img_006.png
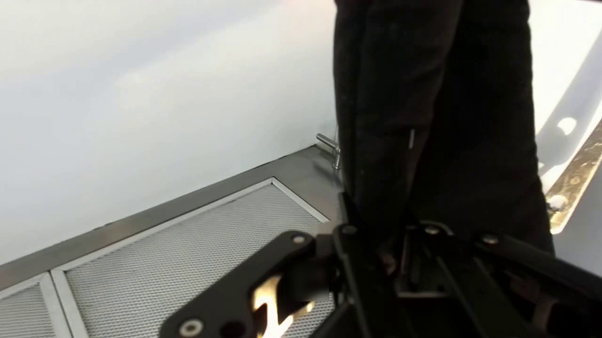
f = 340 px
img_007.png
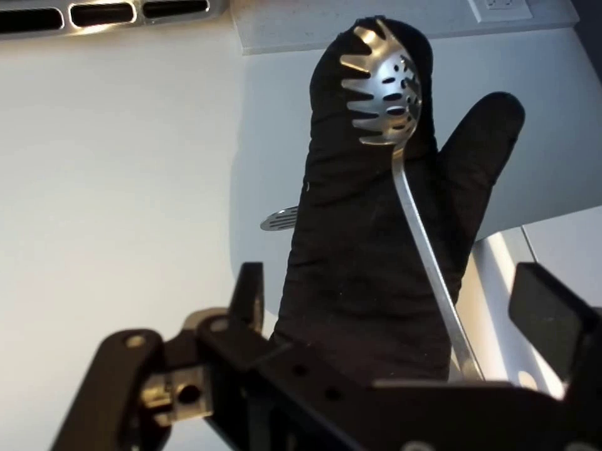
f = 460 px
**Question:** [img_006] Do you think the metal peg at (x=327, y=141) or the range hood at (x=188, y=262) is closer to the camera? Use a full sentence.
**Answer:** Out of the metal peg at (x=327, y=141) and the range hood at (x=188, y=262), closest to the camera is the range hood.

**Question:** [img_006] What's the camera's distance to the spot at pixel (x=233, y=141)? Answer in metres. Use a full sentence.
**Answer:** The camera is separated from the spot at pixel (x=233, y=141) by 0.435 m.

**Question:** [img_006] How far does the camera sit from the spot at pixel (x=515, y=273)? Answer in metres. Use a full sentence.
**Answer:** The camera depth at the spot at pixel (x=515, y=273) is 0.108 m.

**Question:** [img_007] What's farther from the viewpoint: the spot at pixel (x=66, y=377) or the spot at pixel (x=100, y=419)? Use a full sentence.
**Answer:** Out of the spot at pixel (x=66, y=377) and the spot at pixel (x=100, y=419), the one further from the camera is the spot at pixel (x=66, y=377).

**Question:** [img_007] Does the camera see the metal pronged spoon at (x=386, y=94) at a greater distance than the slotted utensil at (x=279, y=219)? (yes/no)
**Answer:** no

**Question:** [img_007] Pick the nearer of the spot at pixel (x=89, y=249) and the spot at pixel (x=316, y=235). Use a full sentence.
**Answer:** Of the spot at pixel (x=89, y=249) and the spot at pixel (x=316, y=235), the shallower in depth is the spot at pixel (x=316, y=235).

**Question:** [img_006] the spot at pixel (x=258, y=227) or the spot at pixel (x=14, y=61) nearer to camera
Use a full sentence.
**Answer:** Depth-wise, of the spot at pixel (x=258, y=227) and the spot at pixel (x=14, y=61), the nearer is the spot at pixel (x=14, y=61).

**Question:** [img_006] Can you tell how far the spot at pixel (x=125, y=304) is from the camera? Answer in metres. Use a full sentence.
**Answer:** The camera sees the spot at pixel (x=125, y=304) at a depth of 0.309 m.

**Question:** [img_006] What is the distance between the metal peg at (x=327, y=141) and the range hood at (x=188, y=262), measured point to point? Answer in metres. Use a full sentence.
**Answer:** The real-world distance between the metal peg at (x=327, y=141) and the range hood at (x=188, y=262) is approximately 0.252 m.

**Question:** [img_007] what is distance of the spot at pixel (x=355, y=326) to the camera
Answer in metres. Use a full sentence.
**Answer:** The spot at pixel (x=355, y=326) appears at a camera distance of 0.356 m.

